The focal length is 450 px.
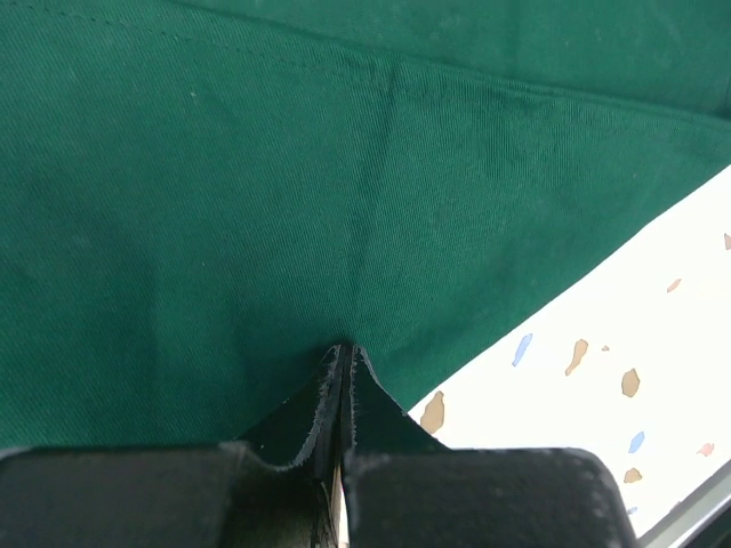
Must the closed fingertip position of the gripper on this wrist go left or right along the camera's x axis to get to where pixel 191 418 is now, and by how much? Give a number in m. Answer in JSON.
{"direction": "left", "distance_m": 0.042}

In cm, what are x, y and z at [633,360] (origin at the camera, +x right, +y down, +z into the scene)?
(12.9, 4.1, 21.8)

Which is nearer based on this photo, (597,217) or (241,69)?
(241,69)

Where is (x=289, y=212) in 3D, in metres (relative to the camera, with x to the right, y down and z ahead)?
(-0.023, -0.018, 0.122)

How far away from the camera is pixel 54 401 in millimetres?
105

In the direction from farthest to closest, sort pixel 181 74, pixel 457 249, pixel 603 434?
pixel 603 434
pixel 457 249
pixel 181 74

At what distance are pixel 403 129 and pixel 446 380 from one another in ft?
0.33

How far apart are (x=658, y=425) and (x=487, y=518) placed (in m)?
0.27

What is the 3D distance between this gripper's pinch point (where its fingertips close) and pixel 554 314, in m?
0.09

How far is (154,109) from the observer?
0.336 feet

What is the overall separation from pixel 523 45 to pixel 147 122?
4.38 inches

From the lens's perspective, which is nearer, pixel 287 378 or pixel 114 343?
pixel 114 343

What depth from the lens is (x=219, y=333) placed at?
12.2cm

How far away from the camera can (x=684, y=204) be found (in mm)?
194

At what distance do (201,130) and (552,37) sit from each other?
0.365 ft

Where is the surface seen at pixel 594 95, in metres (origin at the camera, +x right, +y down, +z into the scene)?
(0.075, -0.062, 0.150)

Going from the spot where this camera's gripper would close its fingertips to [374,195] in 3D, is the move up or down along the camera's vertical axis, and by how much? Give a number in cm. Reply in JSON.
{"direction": "up", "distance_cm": 4.8}

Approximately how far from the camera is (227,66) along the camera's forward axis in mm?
107

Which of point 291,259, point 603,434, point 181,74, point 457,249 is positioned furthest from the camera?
point 603,434

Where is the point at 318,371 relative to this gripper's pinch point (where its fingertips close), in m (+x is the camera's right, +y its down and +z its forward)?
(-0.006, 0.000, -0.032)

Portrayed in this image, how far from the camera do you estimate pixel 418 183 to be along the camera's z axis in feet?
0.44

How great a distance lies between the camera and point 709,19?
0.522 feet

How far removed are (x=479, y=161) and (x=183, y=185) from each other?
0.288 feet

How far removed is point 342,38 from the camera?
116 mm

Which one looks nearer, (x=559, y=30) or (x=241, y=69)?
(x=241, y=69)

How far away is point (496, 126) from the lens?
14.0cm

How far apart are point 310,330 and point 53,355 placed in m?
0.06
